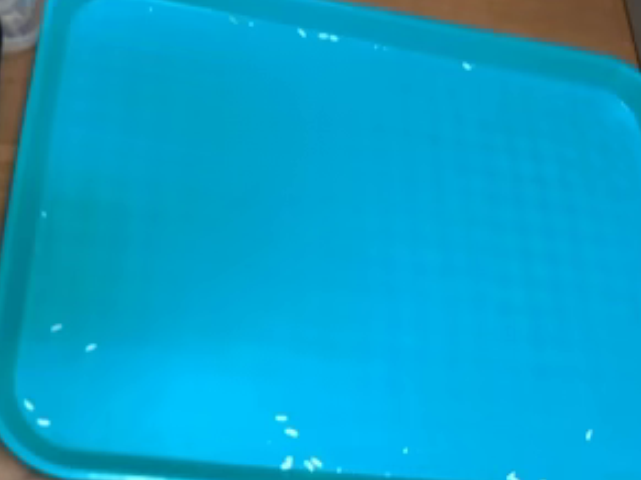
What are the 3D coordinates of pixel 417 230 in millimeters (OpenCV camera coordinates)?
(54, -5, 430)

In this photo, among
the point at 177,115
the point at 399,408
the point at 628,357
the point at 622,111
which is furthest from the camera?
the point at 622,111

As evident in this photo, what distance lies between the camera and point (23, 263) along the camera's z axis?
334 millimetres

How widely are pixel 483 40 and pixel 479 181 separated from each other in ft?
0.328

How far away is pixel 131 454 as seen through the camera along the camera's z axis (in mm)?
320

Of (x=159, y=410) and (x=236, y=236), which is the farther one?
(x=236, y=236)

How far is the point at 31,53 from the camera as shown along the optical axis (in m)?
0.393

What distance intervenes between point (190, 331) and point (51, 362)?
0.231 ft

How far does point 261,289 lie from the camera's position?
0.379 m

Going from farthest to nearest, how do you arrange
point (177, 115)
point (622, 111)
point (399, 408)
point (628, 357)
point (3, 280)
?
point (622, 111), point (628, 357), point (177, 115), point (399, 408), point (3, 280)

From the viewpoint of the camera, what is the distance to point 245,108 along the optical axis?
1.393 ft

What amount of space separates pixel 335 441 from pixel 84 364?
5.15 inches

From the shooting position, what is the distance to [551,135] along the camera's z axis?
49.7 centimetres

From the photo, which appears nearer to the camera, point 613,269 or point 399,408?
point 399,408

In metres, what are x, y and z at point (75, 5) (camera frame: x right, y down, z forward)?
(-0.142, -0.136, 0.410)

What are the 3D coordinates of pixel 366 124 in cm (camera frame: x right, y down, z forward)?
(2.6, -6.9, 45.0)

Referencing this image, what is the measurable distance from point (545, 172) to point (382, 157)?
0.111 metres

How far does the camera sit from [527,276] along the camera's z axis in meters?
0.443

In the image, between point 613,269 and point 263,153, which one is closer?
point 263,153

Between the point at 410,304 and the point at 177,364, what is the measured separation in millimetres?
136

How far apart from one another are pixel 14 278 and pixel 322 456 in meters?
0.175

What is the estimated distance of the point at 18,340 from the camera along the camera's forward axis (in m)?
0.322

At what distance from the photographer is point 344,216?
16.41 inches
